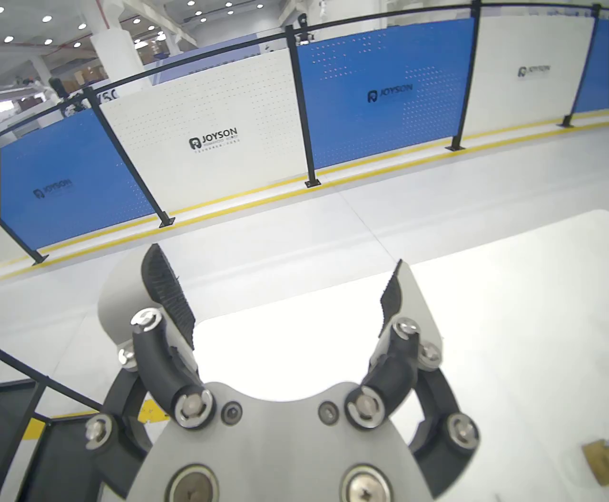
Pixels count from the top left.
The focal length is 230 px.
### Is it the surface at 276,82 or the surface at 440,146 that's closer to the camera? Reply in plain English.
The surface at 276,82, I think.

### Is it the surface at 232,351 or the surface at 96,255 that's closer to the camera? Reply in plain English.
The surface at 232,351, I think.

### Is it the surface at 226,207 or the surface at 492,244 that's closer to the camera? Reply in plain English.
The surface at 492,244, I think.

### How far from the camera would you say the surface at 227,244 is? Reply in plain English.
Approximately 1.74 m.

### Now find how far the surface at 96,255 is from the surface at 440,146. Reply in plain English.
That's roughly 3.37 m.

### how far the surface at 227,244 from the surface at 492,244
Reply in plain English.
Straight line: 1.57 m.

